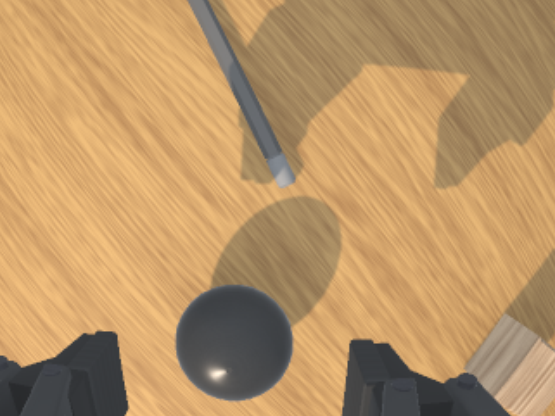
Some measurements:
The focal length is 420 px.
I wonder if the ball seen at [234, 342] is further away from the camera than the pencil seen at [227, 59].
no
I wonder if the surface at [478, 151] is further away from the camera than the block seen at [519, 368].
yes
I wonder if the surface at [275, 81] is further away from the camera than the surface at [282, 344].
yes
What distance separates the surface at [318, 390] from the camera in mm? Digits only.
170
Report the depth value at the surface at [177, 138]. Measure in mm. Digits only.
158
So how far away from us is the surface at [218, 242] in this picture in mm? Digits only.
162
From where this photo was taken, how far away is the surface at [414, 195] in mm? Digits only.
162
